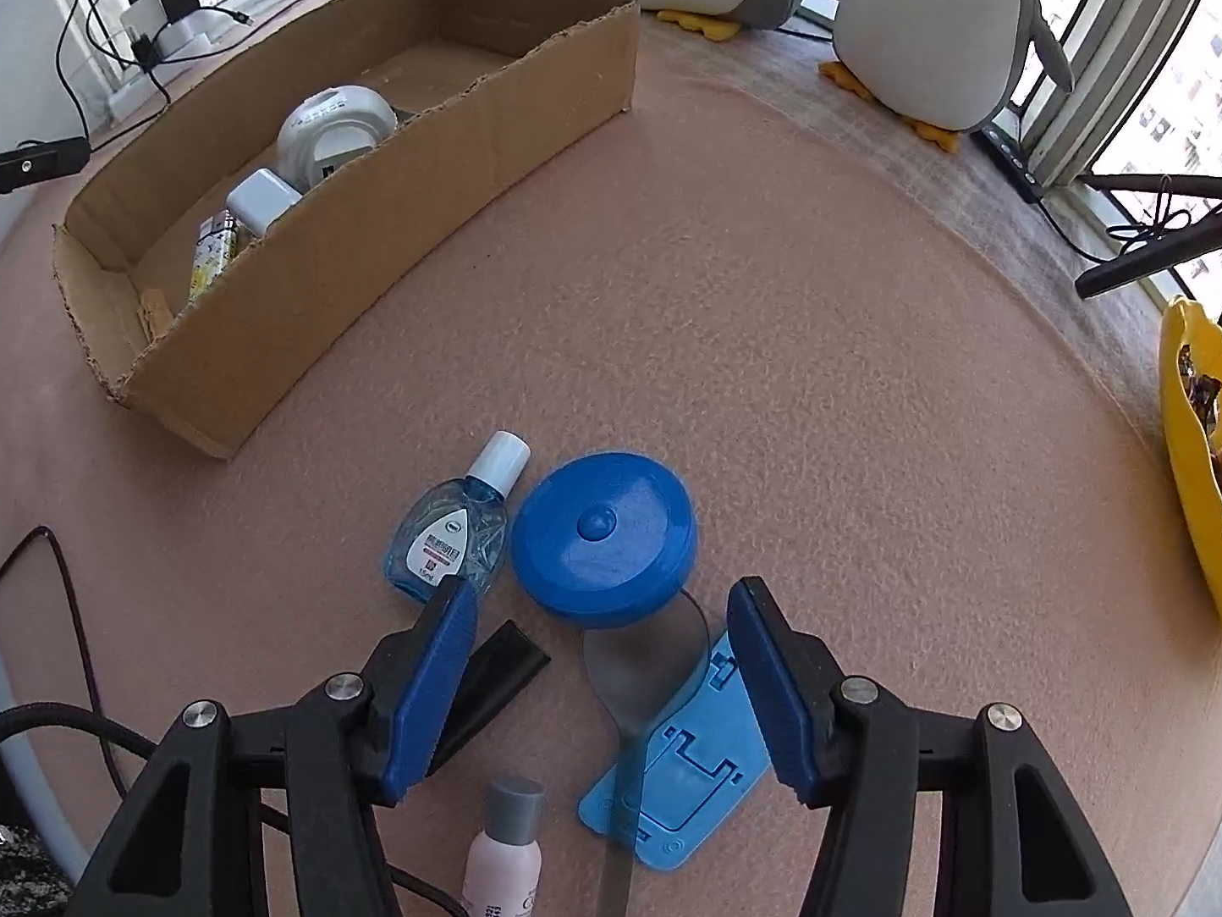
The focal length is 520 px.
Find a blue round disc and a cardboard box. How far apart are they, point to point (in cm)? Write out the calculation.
Blue round disc: pixel (604, 536), depth ≈ 13.0 cm
Cardboard box: pixel (481, 101), depth ≈ 14.4 cm
Offset across the image ≈ 14.4 cm
Depth offset = 14.4 - 13.0 = 1.4 cm
Total distance = √(offset across the image² + depth offset²) = √(14.4² + 1.4²) = 14.5 cm
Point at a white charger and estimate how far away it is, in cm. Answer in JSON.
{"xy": [261, 196], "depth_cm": 14.6}
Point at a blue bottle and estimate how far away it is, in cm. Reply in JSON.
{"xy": [454, 533], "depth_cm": 13.5}
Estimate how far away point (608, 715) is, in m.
0.14
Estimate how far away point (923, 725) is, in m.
0.07
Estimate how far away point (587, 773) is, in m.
0.13
